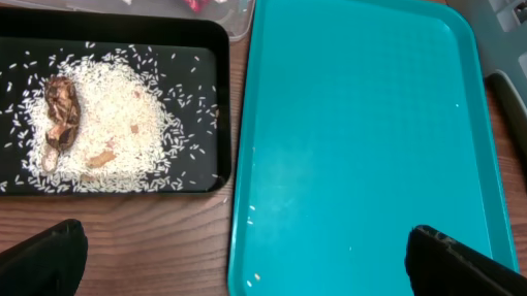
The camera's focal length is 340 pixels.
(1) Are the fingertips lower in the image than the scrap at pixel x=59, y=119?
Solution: yes
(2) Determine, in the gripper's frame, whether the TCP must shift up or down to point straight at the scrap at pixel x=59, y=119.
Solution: down
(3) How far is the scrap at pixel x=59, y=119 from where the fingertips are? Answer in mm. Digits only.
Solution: 289
